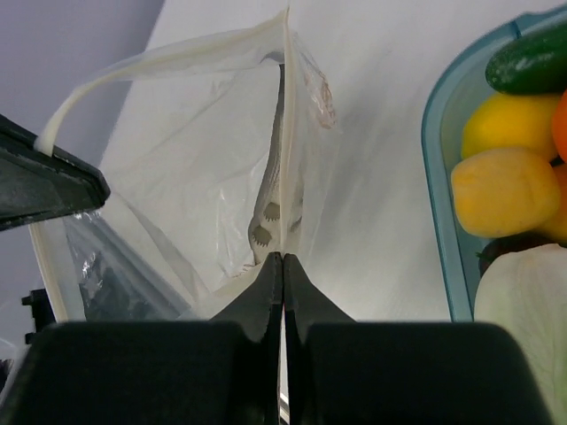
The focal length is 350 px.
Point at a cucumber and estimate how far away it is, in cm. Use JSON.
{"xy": [530, 65], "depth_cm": 21.9}
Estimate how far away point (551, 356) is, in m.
0.164
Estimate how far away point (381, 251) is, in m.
0.348
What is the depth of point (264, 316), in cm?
8.2
